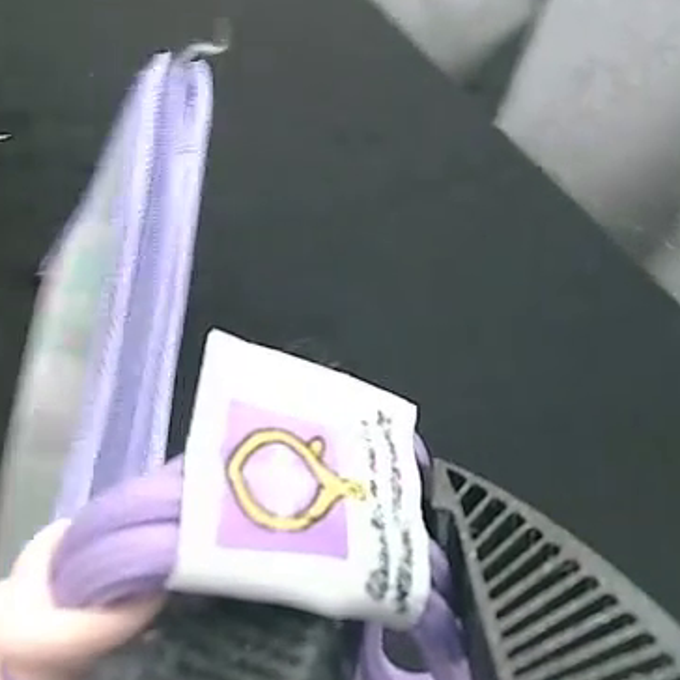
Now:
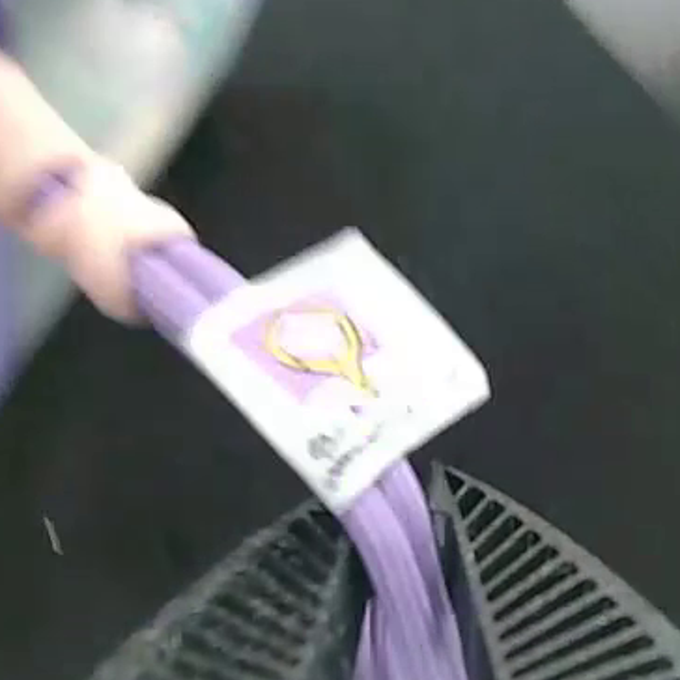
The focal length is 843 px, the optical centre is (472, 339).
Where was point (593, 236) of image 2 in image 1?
[530, 394]
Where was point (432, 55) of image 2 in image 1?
[354, 213]
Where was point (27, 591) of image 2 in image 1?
out of view
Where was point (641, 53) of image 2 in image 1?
[581, 171]
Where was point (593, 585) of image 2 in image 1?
on the gripper
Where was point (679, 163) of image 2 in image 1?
[617, 304]
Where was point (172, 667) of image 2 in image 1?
on the gripper
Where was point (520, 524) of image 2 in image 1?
on the gripper
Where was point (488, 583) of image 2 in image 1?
on the gripper
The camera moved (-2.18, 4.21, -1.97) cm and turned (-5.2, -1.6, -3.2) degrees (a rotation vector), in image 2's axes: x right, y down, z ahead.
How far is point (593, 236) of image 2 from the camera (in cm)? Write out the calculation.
In image 1: (530, 394)
Lens distortion: small
Without the rotation = (530, 394) rotated by (5.2, 1.6, 3.2) degrees = (553, 321)
Parallax in y = 321 - 236 = 85 px
Pixels from centre = 321 - 339 = -18 px
Depth = (focal length * move down - pixels from centre * move ahead) / parallax = (843 * 4.21 - (-18) * (-1.97)) / 85 = (3549.03 - 35.46) / 85 = 3513.57 / 85 = 41.3 cm
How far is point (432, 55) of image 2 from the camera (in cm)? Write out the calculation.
In image 1: (354, 213)
Lens distortion: small
Without the rotation = (354, 213) rotated by (5.2, 1.6, 3.2) degrees = (385, 128)
Parallax in y = 128 - 55 = 73 px
Pixels from centre = 128 - 339 = -211 px
Depth = (focal length * move down - pixels from centre * move ahead) / parallax = (843 * 4.21 - (-211) * (-1.97)) / 73 = (3549.03 - 415.67) / 73 = 3133.36 / 73 = 42.9 cm
